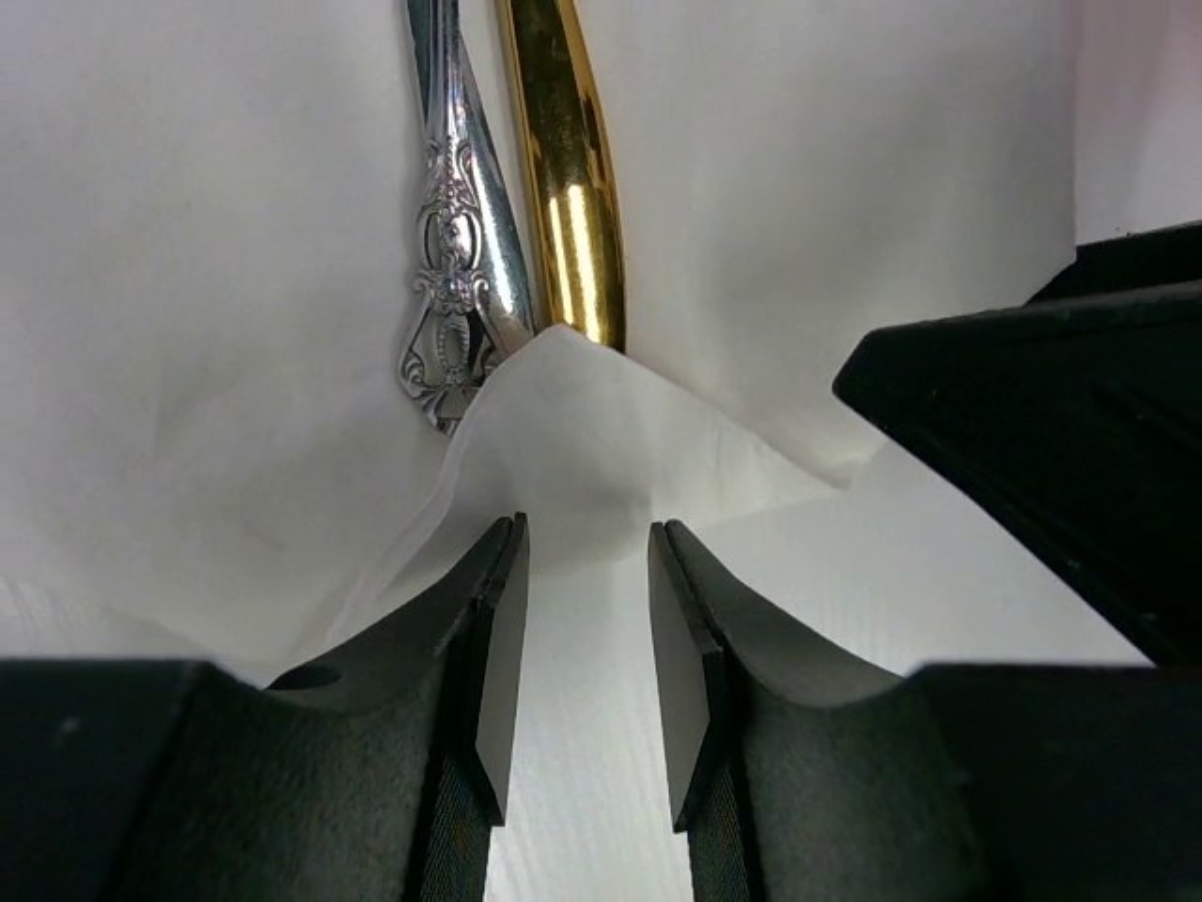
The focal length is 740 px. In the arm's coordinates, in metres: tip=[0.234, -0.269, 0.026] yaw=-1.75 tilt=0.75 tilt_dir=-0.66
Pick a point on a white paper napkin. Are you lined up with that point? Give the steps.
White paper napkin: pixel (620, 442)
Spot straight below the gripper: (564, 527)
Offset right in the image: about 0.012 m
Offset up in the image: about 0.019 m
Image right, in the arm's axes = (cos(yaw), sin(yaw)) = (cos(-1.75), sin(-1.75)) = (-0.178, -0.984)
Image up, in the arm's axes = (-sin(yaw), cos(yaw)) = (0.984, -0.178)
Move = offset right * image right + offset up * image up = 0.012 * (-0.178, -0.984) + 0.019 * (0.984, -0.178) = (0.017, -0.015) m
Goal = tip + move = (0.234, -0.269) + (0.017, -0.015) = (0.251, -0.284) m
Length of the move = sqrt(0.017^2 + (-0.015)^2) = 0.023 m
Lined up (within 0.02 m)? 0.023 >= 0.02, so no
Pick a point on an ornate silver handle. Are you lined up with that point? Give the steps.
Ornate silver handle: pixel (446, 282)
Spot straight below the gripper: (564, 527)
Offset right in the image: about -0.024 m
Offset up in the image: about 0.052 m
Image right, in the arm's axes = (cos(yaw), sin(yaw)) = (cos(-1.75), sin(-1.75)) = (-0.178, -0.984)
Image up, in the arm's axes = (-sin(yaw), cos(yaw)) = (0.984, -0.178)
Move = offset right * image right + offset up * image up = -0.024 * (-0.178, -0.984) + 0.052 * (0.984, -0.178) = (0.055, 0.014) m
Goal = tip + move = (0.234, -0.269) + (0.055, 0.014) = (0.289, -0.255) m
Length of the move = sqrt(0.055^2 + 0.014^2) = 0.057 m
Lined up (within 0.02 m)? 0.057 >= 0.02, so no
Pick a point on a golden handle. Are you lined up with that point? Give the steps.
Golden handle: pixel (564, 190)
Spot straight below the gripper: (564, 527)
Offset right in the image: about -0.001 m
Offset up in the image: about 0.069 m
Image right, in the arm's axes = (cos(yaw), sin(yaw)) = (cos(-1.75), sin(-1.75)) = (-0.178, -0.984)
Image up, in the arm's axes = (-sin(yaw), cos(yaw)) = (0.984, -0.178)
Move = offset right * image right + offset up * image up = -0.001 * (-0.178, -0.984) + 0.069 * (0.984, -0.178) = (0.068, -0.011) m
Goal = tip + move = (0.234, -0.269) + (0.068, -0.011) = (0.302, -0.280) m
Length of the move = sqrt(0.068^2 + (-0.011)^2) = 0.069 m
Lined up (within 0.02 m)? 0.069 >= 0.02, so no
